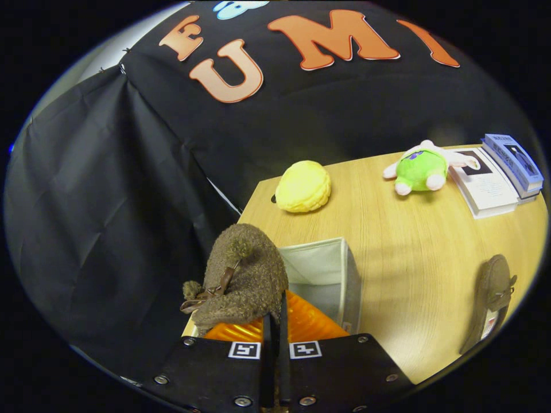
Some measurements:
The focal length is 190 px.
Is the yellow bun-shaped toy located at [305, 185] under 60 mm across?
No.
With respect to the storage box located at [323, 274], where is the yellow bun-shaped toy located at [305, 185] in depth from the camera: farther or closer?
Farther.
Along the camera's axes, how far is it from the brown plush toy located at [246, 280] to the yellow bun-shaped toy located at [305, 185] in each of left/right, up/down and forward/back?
93 mm right, 134 mm up and 332 mm forward.
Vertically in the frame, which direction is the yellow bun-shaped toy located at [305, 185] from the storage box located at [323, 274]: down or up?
Up.
